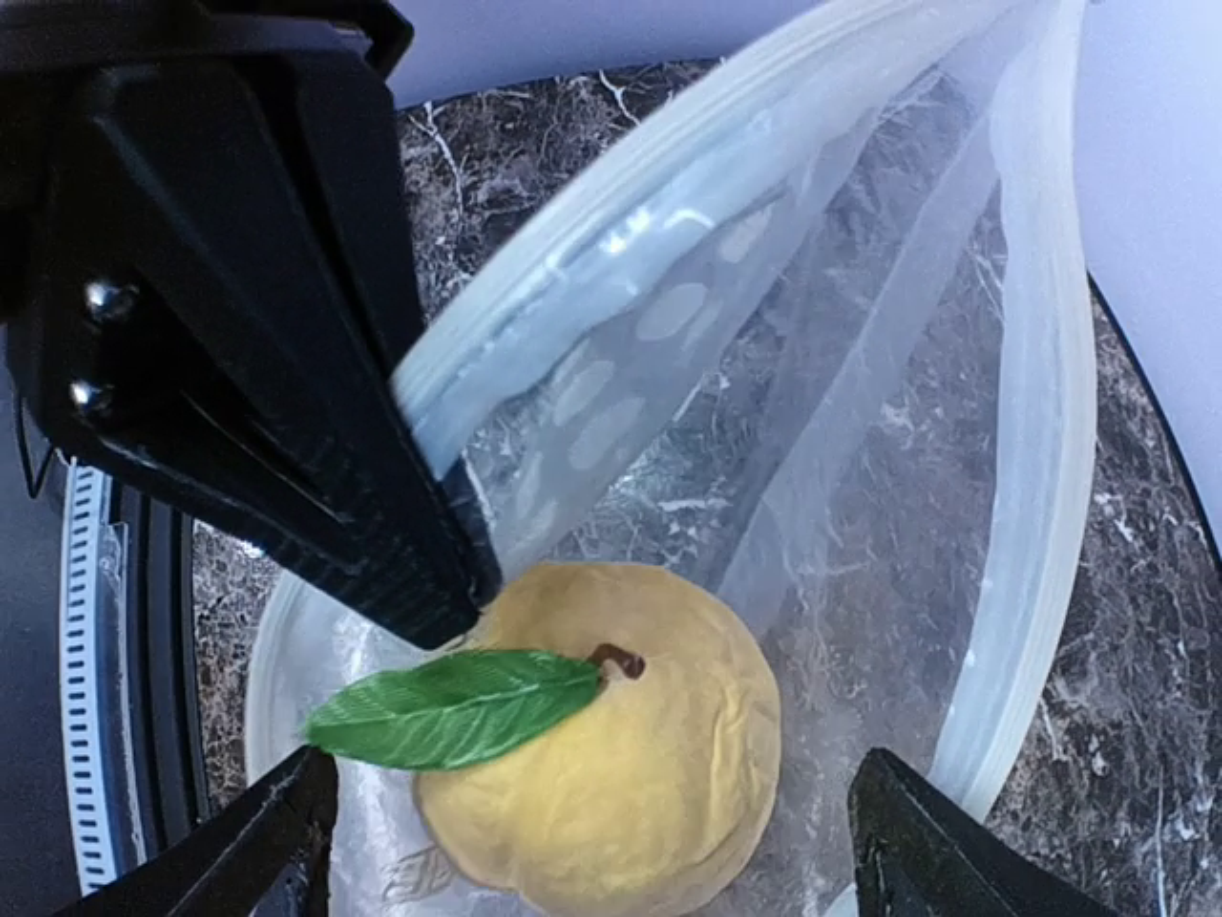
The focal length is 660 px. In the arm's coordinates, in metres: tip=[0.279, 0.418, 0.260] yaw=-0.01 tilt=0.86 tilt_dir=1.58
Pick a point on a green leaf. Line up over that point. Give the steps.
Green leaf: pixel (474, 707)
Spot straight below the gripper: (595, 791)
Error right in the image: about -0.017 m
Error up in the image: about 0.013 m
Image right, in the arm's axes = (cos(yaw), sin(yaw)) = (cos(-0.01), sin(-0.01)) = (1.000, -0.010)
Image up, in the arm's axes = (-sin(yaw), cos(yaw)) = (0.010, 1.000)
Move = error right * image right + error up * image up = -0.017 * (1.000, -0.010) + 0.013 * (0.010, 1.000) = (-0.017, 0.013) m
Target = tip + move = (0.279, 0.418) + (-0.017, 0.013) = (0.262, 0.431) m
Distance to move = sqrt((-0.017)^2 + 0.013^2) = 0.021 m
Lined up to begin with (within 0.02 m)? 0.021 >= 0.02, so no
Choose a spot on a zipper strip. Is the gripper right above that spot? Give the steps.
Zipper strip: pixel (631, 230)
Spot straight below the gripper: (595, 791)
Error right in the image: about 0.005 m
Error up in the image: about 0.058 m
Image right, in the arm's axes = (cos(yaw), sin(yaw)) = (cos(-0.01), sin(-0.01)) = (1.000, -0.010)
Image up, in the arm's axes = (-sin(yaw), cos(yaw)) = (0.010, 1.000)
Move = error right * image right + error up * image up = 0.005 * (1.000, -0.010) + 0.058 * (0.010, 1.000) = (0.006, 0.058) m
Target = tip + move = (0.279, 0.418) + (0.006, 0.058) = (0.285, 0.476) m
Distance to move = sqrt(0.006^2 + 0.058^2) = 0.058 m
Lined up (within 0.02 m)? 0.058 >= 0.02, so no
